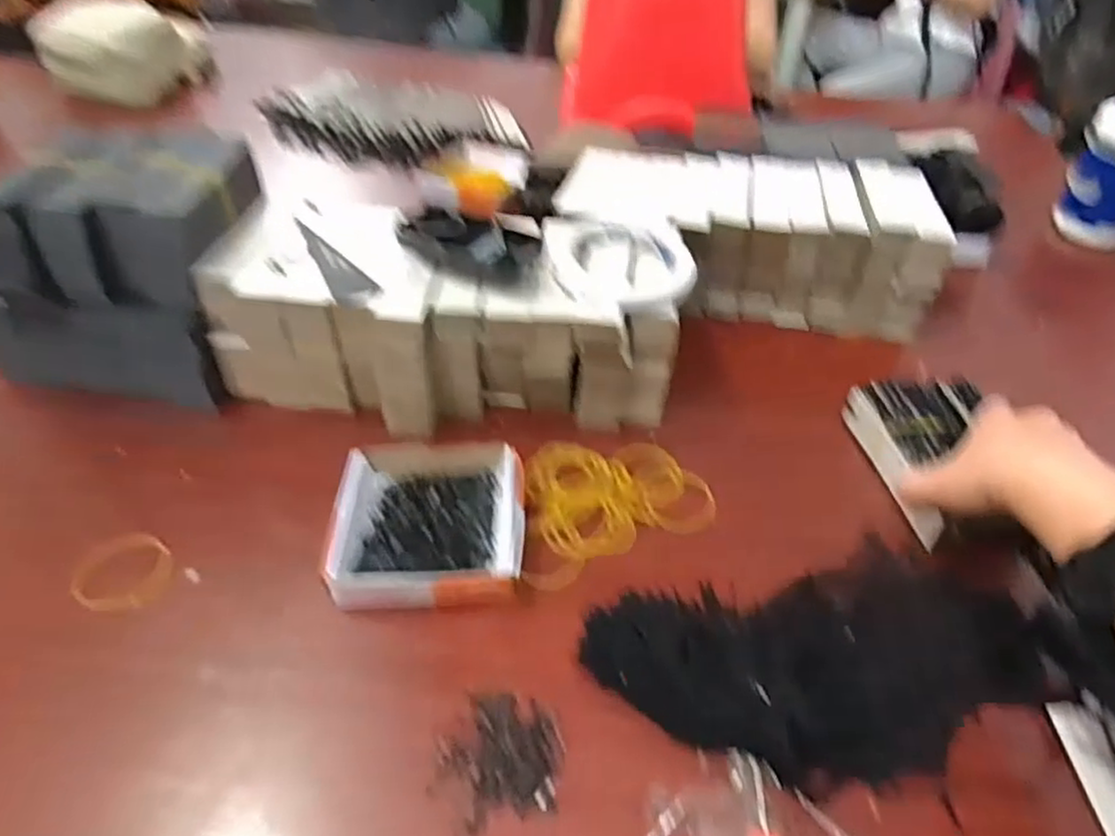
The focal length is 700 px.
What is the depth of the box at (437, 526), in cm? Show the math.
Edges: (328, 529), (526, 529)
Actual span ≈ 12.6 cm
Span in the image = 526 - 328 = 198 px
Depth = focal length · actual span / span in the image = 700 · 12.6 / 198 = 44.5 cm
